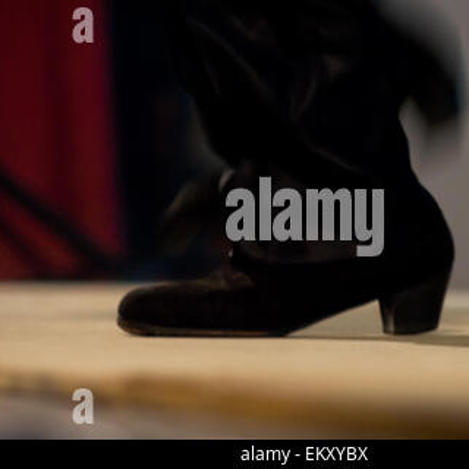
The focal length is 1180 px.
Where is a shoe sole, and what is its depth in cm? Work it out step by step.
Location: (188, 331)
Edges: (117, 324), (286, 334)
Size in pixels = √((286 - 117)² + (334 - 324)²) = 169 px
Actual size ≈ 13.4 cm
Distance = focal length · actual size / size in pixels = 1180 · 13.4 / 169 = 93.6 cm
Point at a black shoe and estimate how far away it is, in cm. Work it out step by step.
Location: (305, 290)
Edges: (117, 320), (449, 267)
Size in pixels = √((449 - 117)² + (320 - 267)²) = 336 px
Actual size ≈ 26.4 cm
Distance = focal length · actual size / size in pixels = 1180 · 26.4 / 336 = 92.7 cm
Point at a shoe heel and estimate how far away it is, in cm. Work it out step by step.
Location: (415, 307)
Edges: (383, 327), (447, 285)
Size in pixels = √((447 - 383)² + (327 - 285)²) = 77 px
Actual size ≈ 6.2 cm
Distance = focal length · actual size / size in pixels = 1180 · 6.2 / 77 = 95.0 cm
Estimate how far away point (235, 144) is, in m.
0.949
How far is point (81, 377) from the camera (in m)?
0.782
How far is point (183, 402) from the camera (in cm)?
74.8
